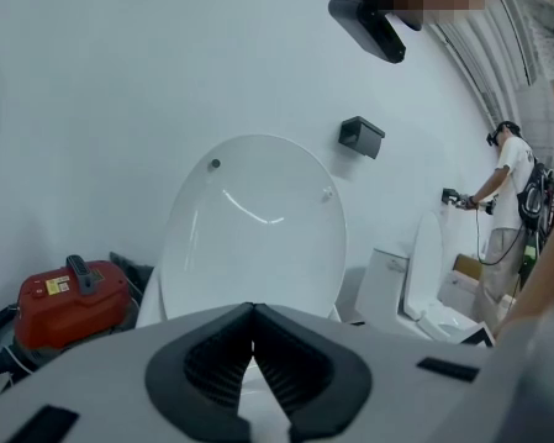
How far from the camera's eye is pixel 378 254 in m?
0.790

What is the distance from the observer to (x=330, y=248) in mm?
418

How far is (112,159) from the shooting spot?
47.0cm

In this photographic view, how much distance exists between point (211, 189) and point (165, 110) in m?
0.462

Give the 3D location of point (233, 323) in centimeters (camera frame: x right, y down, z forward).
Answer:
(-2.1, 5.2, 8.7)

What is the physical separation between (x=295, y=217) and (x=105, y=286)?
1.506 ft

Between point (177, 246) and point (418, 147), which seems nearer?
point (177, 246)

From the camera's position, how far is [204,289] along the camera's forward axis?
30.0cm

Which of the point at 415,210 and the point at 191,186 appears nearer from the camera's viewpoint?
the point at 191,186

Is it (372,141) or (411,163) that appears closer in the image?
(372,141)

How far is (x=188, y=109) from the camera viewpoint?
0.535 metres

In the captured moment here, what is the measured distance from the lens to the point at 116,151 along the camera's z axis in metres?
0.470

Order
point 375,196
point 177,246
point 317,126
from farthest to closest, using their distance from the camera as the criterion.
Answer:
point 375,196, point 317,126, point 177,246

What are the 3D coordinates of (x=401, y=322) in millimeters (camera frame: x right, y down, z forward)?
(489, 387, 624)

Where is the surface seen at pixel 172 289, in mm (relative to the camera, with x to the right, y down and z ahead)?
(-169, 114, 268)

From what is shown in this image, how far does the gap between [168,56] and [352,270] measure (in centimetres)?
124.8

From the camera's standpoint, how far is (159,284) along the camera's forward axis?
10.29 inches

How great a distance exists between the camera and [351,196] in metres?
0.853

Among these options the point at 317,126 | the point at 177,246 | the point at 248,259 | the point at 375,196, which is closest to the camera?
the point at 177,246

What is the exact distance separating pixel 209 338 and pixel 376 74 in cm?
124.2

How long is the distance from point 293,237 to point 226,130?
46.3 cm

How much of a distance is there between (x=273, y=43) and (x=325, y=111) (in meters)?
0.358

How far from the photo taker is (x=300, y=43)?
0.622 m
